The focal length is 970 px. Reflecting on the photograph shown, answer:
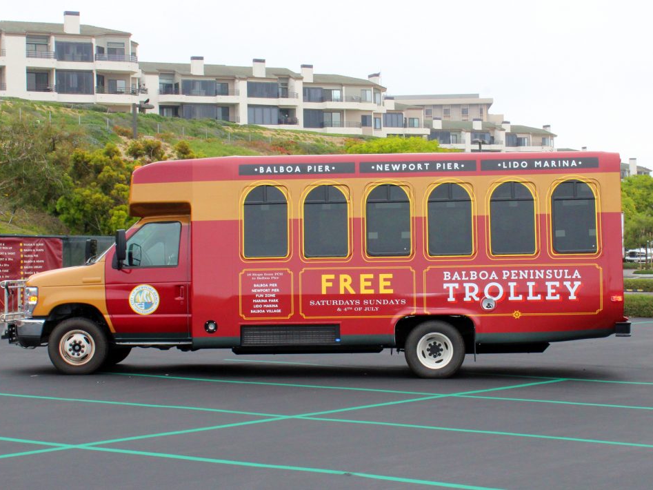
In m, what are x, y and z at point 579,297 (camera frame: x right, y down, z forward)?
(3.64, 0.76, 13.92)

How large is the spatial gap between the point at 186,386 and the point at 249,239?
7.74ft

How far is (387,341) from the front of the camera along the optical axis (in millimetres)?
14122

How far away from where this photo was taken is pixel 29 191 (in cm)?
4221

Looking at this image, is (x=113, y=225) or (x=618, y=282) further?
(x=113, y=225)

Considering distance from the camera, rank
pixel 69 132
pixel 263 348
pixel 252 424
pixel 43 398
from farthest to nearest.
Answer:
pixel 69 132
pixel 263 348
pixel 43 398
pixel 252 424

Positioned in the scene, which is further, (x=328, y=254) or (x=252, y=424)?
(x=328, y=254)

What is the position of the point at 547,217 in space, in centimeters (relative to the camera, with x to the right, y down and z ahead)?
(320, -41, 1406)

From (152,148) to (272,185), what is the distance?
113 ft

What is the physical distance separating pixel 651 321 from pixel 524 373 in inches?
488

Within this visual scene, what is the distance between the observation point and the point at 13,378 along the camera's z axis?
14436mm

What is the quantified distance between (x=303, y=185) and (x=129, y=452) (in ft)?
20.9

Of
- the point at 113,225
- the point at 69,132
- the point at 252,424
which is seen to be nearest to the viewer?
the point at 252,424

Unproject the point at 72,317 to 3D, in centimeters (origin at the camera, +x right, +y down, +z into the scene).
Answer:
(-391, 111, 1488)

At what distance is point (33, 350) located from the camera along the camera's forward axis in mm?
19297

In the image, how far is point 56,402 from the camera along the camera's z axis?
11857 millimetres

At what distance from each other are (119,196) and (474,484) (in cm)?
3690

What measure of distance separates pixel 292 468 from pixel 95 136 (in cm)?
6326

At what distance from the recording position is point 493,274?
14021mm

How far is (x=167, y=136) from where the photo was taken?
76059 millimetres

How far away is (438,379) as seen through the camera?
554 inches

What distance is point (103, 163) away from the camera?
4413 cm

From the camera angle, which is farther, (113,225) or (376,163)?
(113,225)
